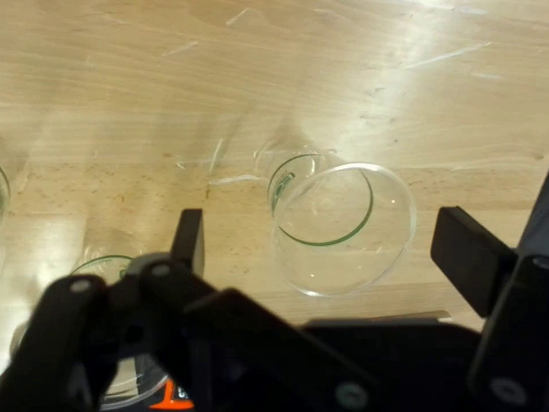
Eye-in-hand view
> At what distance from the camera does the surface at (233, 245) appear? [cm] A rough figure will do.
roughly 37 centimeters
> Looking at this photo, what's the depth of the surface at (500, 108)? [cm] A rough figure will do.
roughly 37 centimeters
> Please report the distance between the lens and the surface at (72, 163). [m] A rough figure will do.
roughly 0.31 meters
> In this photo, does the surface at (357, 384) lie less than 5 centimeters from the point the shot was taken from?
no
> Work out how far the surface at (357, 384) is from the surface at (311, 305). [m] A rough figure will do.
roughly 0.35 meters
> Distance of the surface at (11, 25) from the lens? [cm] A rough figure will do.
roughly 26 centimeters
